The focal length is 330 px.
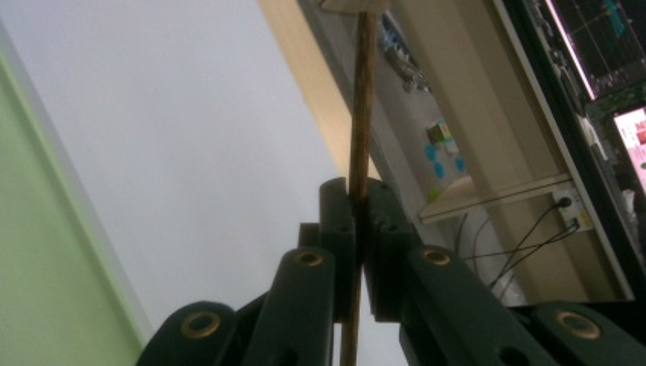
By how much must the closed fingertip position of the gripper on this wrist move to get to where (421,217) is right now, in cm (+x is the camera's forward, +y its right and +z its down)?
(116.6, 37.3, 12.7)

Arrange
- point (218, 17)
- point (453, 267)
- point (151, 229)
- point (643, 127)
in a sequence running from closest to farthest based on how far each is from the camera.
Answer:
1. point (453, 267)
2. point (151, 229)
3. point (218, 17)
4. point (643, 127)

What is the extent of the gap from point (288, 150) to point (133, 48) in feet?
0.462

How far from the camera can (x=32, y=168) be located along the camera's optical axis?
0.173 metres

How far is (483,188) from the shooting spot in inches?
52.30

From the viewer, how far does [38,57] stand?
0.191 m

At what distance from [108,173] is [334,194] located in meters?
0.165

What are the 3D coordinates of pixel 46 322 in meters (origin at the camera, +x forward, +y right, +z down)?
(0.163, -0.137, 0.069)

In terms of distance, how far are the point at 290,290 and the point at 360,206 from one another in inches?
1.59

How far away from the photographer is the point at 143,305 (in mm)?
191

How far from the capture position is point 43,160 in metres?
0.177

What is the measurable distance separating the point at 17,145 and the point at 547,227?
157.4cm

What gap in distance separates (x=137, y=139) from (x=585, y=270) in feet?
5.230

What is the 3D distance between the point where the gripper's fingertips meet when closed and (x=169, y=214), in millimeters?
150

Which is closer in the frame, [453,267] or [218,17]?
[453,267]

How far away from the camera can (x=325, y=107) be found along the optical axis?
0.384 meters

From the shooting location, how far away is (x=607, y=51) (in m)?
1.606

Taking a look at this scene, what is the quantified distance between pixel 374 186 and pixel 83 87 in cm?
20.0

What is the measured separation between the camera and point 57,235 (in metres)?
0.173

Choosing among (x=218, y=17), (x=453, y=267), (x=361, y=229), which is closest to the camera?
(x=453, y=267)

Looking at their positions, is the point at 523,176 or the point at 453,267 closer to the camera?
the point at 453,267

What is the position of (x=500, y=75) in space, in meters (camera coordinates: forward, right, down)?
(1.230, 0.665, -0.401)

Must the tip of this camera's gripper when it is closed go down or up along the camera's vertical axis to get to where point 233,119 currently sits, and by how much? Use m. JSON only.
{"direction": "up", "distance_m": 0.058}

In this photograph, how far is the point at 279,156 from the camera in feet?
0.964

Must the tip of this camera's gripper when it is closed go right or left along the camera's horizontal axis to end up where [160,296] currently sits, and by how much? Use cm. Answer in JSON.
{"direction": "left", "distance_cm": 10.6}

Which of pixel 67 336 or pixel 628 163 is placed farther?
pixel 628 163

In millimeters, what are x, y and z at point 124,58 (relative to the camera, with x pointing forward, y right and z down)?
(225, -136, -85)
